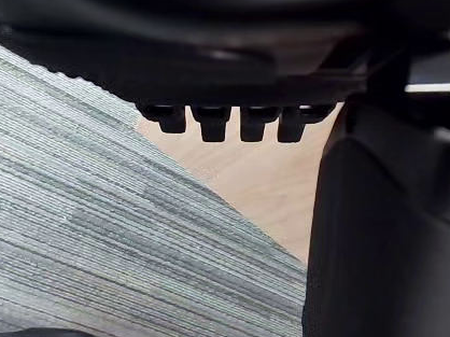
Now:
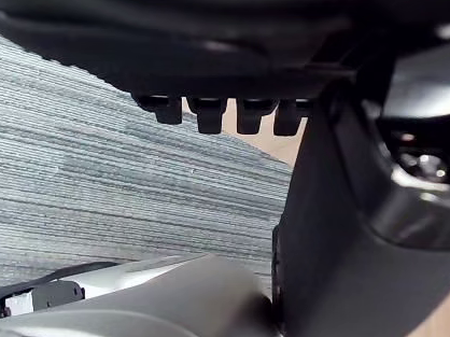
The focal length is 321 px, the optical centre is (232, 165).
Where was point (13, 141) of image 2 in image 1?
[31, 184]
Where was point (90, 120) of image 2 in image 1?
[112, 178]
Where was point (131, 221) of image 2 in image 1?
[123, 289]
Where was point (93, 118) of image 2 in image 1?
[114, 177]
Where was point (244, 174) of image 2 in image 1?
[251, 262]
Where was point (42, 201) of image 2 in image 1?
[38, 250]
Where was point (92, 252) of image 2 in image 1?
[72, 317]
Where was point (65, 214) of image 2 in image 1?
[57, 269]
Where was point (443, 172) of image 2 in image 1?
moved
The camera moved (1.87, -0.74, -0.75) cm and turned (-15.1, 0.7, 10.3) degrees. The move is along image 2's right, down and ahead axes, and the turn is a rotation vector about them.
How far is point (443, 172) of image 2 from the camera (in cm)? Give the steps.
Match in image 1: it moved, so can't triangulate
Depth by eye ≈ 5.1 cm
